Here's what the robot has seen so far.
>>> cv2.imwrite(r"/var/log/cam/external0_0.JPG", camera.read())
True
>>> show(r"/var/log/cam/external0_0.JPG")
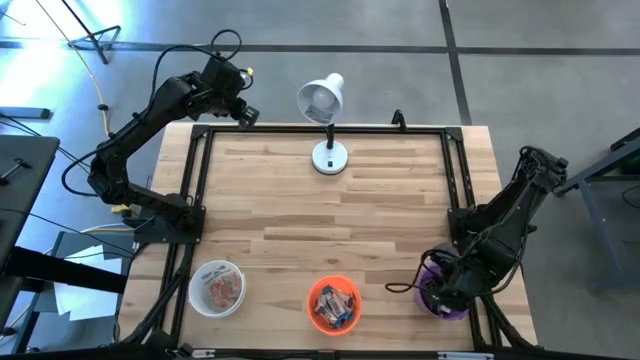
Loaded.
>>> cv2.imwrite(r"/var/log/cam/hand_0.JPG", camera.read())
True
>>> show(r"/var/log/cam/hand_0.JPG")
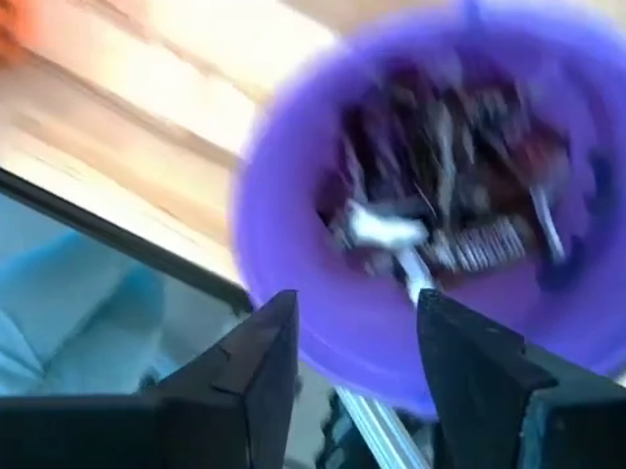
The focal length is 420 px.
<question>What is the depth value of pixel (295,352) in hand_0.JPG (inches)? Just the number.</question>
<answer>3.8</answer>
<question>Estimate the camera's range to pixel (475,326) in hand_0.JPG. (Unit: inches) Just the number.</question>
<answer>3.2</answer>
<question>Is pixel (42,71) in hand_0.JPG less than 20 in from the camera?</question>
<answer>yep</answer>
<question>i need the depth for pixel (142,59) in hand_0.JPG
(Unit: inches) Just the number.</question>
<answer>9.8</answer>
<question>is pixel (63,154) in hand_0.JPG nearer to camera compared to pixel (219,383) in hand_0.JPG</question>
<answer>nope</answer>
